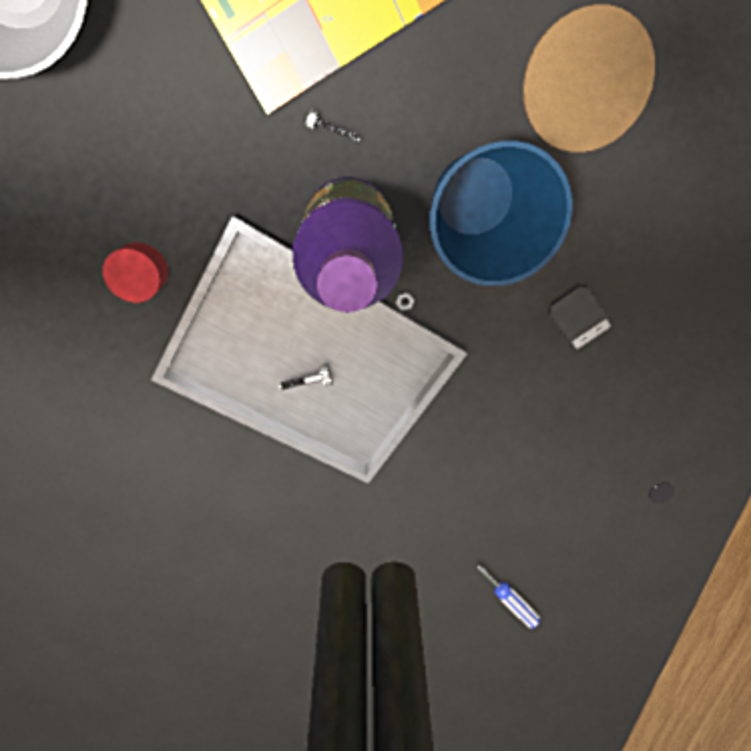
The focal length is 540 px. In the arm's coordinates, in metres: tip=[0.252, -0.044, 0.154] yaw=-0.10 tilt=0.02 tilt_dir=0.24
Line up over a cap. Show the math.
Cap: at (135, 272)
Spot straight below the gripper: (357, 269)
Error right in the picture ≈ -0.169 m
Error up in the picture ≈ -0.040 m
Picture right, in the arm's axes = (cos(yaw), sin(yaw)) = (cos(-0.10), sin(-0.10)) = (0.995, -0.100)
Picture up, in the arm's axes = (-sin(yaw), cos(yaw)) = (0.100, 0.995)
Move = error right * picture right + error up * picture up = -0.169 * (0.995, -0.100) + (-0.040) * (0.100, 0.995) = (-0.172, -0.023) m
Target = tip + move = (0.252, -0.044) + (-0.172, -0.023) = (0.080, -0.067) m
Distance to move = sqrt((-0.172)^2 + (-0.023)^2) = 0.174 m
Lined up before moving (within 0.02 m)? 0.174 >= 0.02, so no
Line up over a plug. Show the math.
Plug: at (579, 316)
Spot straight below the gripper: (357, 269)
Error right in the picture ≈ 0.186 m
Error up in the picture ≈ -0.087 m
Picture right, in the arm's axes = (cos(yaw), sin(yaw)) = (cos(-0.10), sin(-0.10)) = (0.995, -0.100)
Picture up, in the arm's axes = (-sin(yaw), cos(yaw)) = (0.100, 0.995)
Move = error right * picture right + error up * picture up = 0.186 * (0.995, -0.100) + (-0.087) * (0.100, 0.995) = (0.176, -0.105) m
Target = tip + move = (0.252, -0.044) + (0.176, -0.105) = (0.428, -0.149) m
Distance to move = sqrt(0.176^2 + (-0.105)^2) = 0.205 m
Lined up before moving (within 0.02 m)? 0.205 >= 0.02, so no
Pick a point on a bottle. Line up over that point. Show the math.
Bottle: at (346, 239)
Spot straight below the gripper: (357, 269)
Error right in the picture ≈ -0.006 m
Error up in the picture ≈ 0.009 m
Picture right, in the arm's axes = (cos(yaw), sin(yaw)) = (cos(-0.10), sin(-0.10)) = (0.995, -0.100)
Picture up, in the arm's axes = (-sin(yaw), cos(yaw)) = (0.100, 0.995)
Move = error right * picture right + error up * picture up = -0.006 * (0.995, -0.100) + 0.009 * (0.100, 0.995) = (-0.005, 0.010) m
Target = tip + move = (0.252, -0.044) + (-0.005, 0.010) = (0.247, -0.034) m
Distance to move = sqrt((-0.005)^2 + 0.010^2) = 0.011 m
Lined up before moving (within 0.02 m)? 0.011 < 0.02, so yes
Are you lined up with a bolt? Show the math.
Bolt: at (332, 127)
Spot straight below the gripper: (357, 269)
Error right in the picture ≈ -0.016 m
Error up in the picture ≈ 0.059 m
Picture right, in the arm's axes = (cos(yaw), sin(yaw)) = (cos(-0.10), sin(-0.10)) = (0.995, -0.100)
Picture up, in the arm's axes = (-sin(yaw), cos(yaw)) = (0.100, 0.995)
Move = error right * picture right + error up * picture up = -0.016 * (0.995, -0.100) + 0.059 * (0.100, 0.995) = (-0.010, 0.060) m
Target = tip + move = (0.252, -0.044) + (-0.010, 0.060) = (0.242, 0.016) m
Distance to move = sqrt((-0.010)^2 + 0.060^2) = 0.061 m
Lined up (within 0.02 m)? 0.061 >= 0.02, so no
